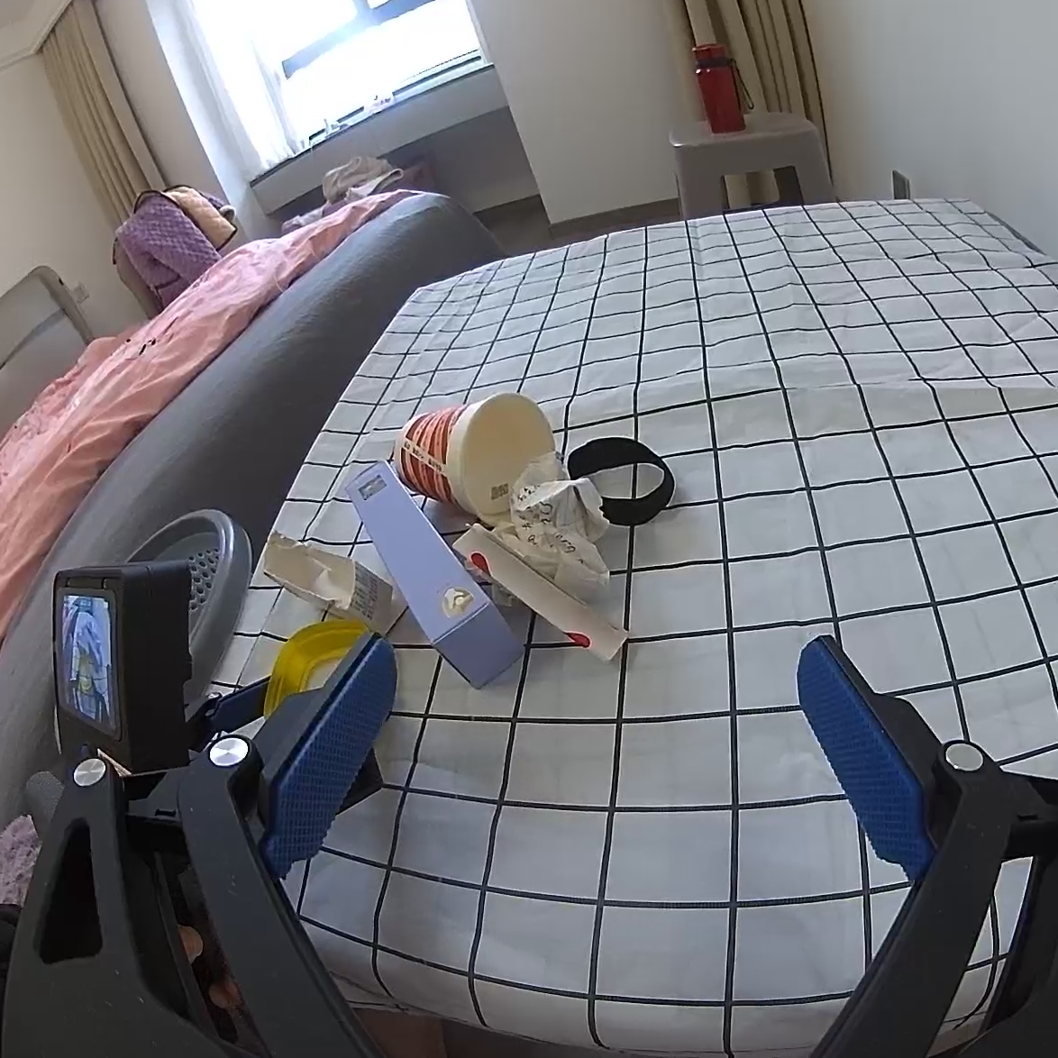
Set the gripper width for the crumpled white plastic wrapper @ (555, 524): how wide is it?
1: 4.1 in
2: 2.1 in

2: 2.1 in

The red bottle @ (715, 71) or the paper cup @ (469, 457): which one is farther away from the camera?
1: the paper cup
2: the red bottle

2: the red bottle

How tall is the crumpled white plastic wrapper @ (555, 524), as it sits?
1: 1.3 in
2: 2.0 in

2: 2.0 in

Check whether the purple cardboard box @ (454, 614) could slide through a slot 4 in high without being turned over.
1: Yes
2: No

1: Yes

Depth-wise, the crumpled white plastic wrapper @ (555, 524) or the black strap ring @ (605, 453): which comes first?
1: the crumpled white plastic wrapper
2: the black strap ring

1: the crumpled white plastic wrapper

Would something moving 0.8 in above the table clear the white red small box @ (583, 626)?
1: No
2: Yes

1: No

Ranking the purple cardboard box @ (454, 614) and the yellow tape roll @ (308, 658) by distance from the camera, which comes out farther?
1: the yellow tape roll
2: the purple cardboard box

1: the yellow tape roll

